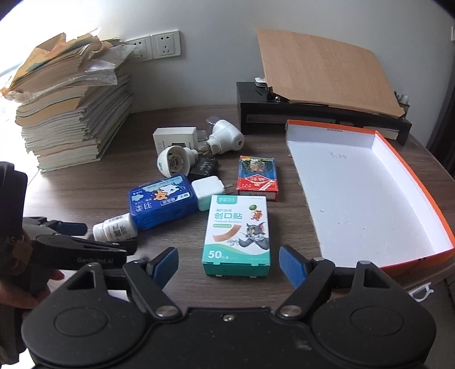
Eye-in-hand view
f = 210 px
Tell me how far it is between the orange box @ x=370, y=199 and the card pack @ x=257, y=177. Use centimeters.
Roughly 19.6 cm in a straight line.

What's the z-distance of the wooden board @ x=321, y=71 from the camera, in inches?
16.1 in or so.

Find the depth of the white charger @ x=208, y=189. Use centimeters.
28.5 cm or so.

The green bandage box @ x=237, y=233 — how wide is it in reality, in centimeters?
My estimate is 6.9 cm.

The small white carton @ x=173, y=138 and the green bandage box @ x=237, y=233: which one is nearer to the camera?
That's the green bandage box.

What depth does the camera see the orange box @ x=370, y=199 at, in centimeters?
Somewhere near 29.8 cm.

